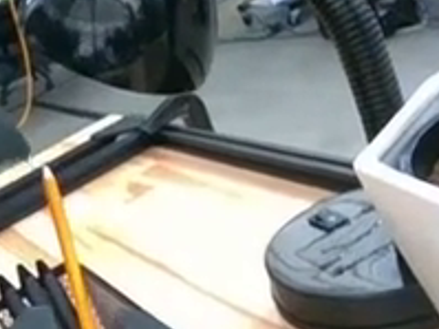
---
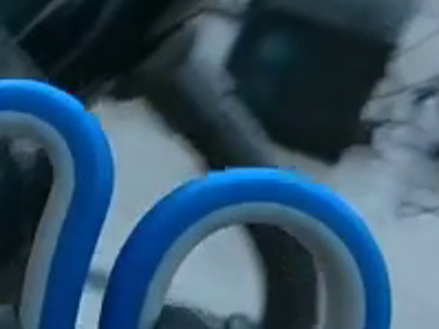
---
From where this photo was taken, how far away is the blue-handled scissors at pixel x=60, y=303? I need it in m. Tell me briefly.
0.10 m.
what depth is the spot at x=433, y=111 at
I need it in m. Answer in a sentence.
It's roughly 3.32 m from the lens.
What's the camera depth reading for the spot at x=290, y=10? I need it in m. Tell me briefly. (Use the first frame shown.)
Somewhere near 4.35 m.
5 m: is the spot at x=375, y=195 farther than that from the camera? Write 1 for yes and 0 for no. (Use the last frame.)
0
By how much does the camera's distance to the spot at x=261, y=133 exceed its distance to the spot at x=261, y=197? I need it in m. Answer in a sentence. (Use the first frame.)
I'd say 2.47 m.
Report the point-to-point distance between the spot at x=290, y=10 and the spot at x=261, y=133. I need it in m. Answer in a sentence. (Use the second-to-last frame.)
They're about 1.48 m apart.
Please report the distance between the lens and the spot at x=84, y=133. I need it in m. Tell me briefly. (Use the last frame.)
Approximately 0.10 m.
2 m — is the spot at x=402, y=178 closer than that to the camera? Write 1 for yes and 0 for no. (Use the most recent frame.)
0
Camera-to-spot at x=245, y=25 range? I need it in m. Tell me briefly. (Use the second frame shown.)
Maybe 2.60 m.
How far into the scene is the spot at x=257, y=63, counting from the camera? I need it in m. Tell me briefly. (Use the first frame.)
About 4.03 m.
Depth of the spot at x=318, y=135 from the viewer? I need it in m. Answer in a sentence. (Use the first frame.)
Its depth is about 2.88 m.
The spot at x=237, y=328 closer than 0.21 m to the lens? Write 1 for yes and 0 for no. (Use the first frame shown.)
0
